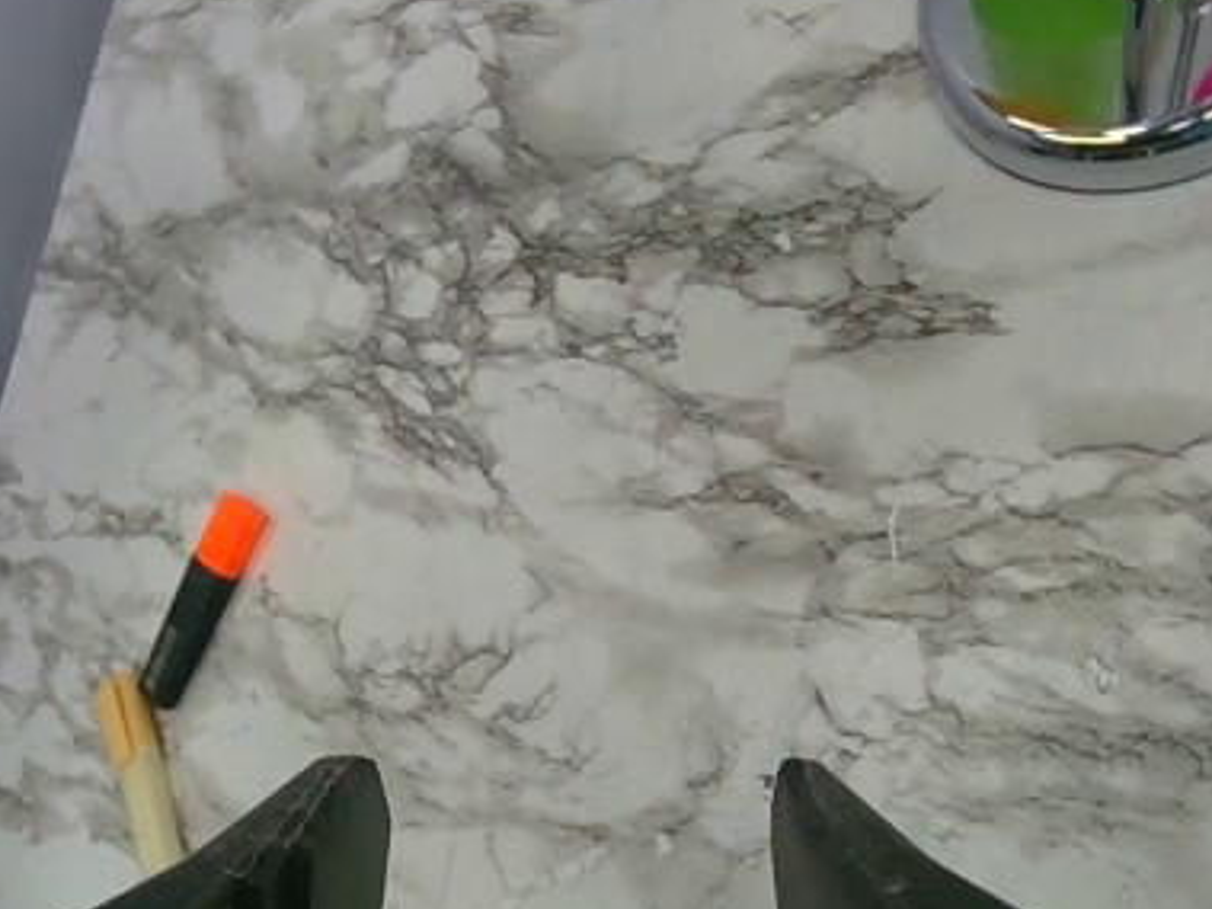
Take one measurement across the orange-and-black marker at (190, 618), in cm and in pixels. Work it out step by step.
True size ≈ 10.5 cm
Opposite edges: (151, 698), (248, 504)
Size in the image = √((248 - 151)² + (698 - 504)²) = 217 px
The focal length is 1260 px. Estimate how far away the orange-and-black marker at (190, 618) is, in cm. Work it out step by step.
Distance from the camera = focal length × true size / size in the image = 1260 × 10.5 / 217 = 61.0 cm
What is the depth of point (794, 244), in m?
0.46
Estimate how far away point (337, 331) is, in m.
0.57
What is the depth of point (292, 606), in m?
0.56
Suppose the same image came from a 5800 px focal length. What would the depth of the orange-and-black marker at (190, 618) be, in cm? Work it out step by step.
Distance from the camera = focal length × true size / size in the image = 5800 × 10.5 / 217 = 280.6 cm
